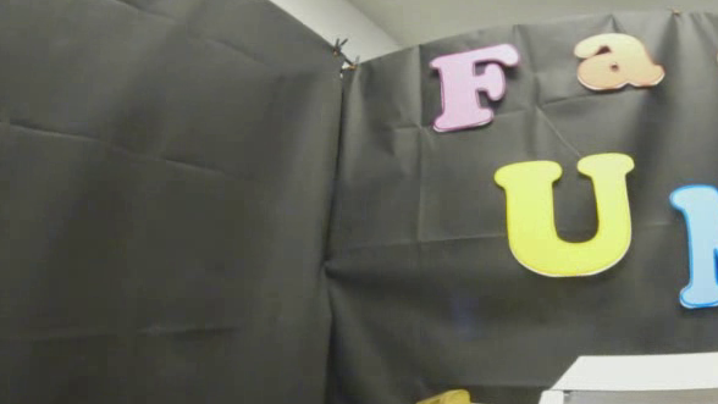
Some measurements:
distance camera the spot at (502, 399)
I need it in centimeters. approximately 73.8 cm
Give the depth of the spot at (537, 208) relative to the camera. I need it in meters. approximately 0.864 m
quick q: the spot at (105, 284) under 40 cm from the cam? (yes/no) no
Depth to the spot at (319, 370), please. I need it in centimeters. approximately 93.8 cm
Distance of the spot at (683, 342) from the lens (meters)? approximately 0.571 m
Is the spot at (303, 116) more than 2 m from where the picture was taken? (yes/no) no
